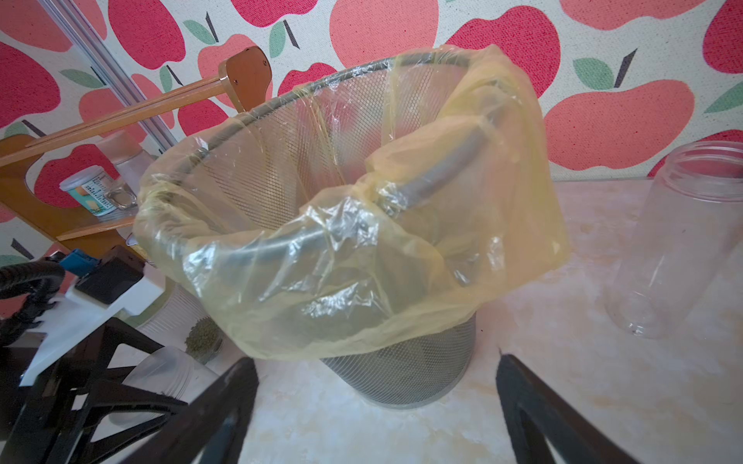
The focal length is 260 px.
### Tell me the along-axis distance from the gripper's tips to the bin located at [402, 381]. Answer in mm.
89

### How much left-right adjustment before the fingers are lined up with the bin located at [402, 381]? Answer in mm. Positive means right.
25

